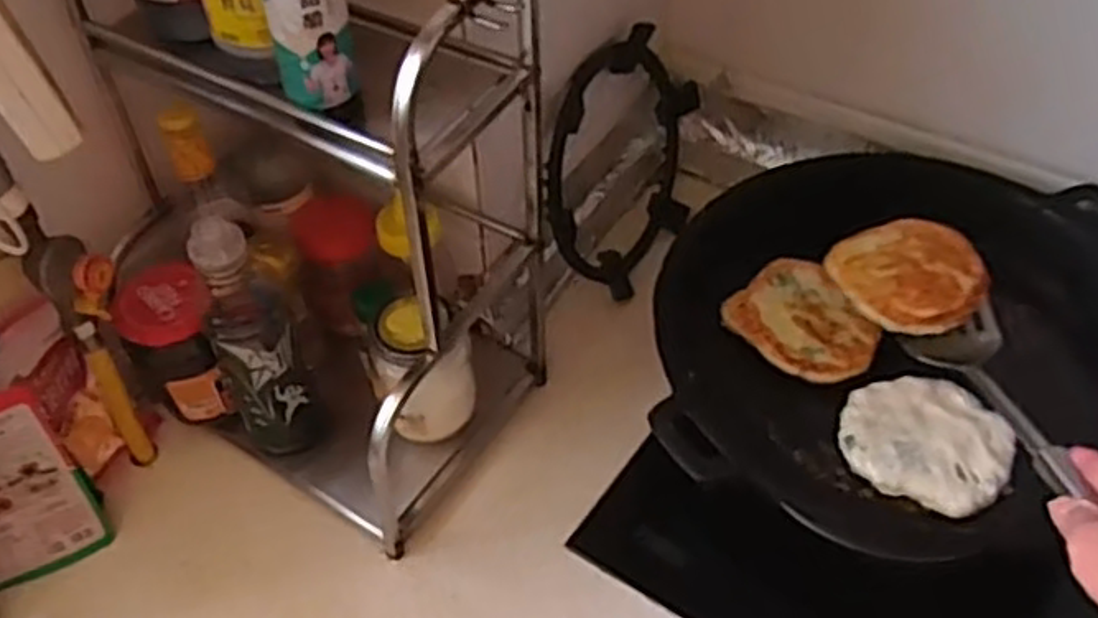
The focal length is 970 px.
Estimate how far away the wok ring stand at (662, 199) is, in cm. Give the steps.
Endpoints: (646, 20), (615, 301)
Physical span ~ 26.1 cm
Apparent span = sqrt((646 - 615)**2 + (301 - 20)**2) = 283 px
Depth = focal length * physical span / apparent span = 970 * 26.1 / 283 = 89.5 cm
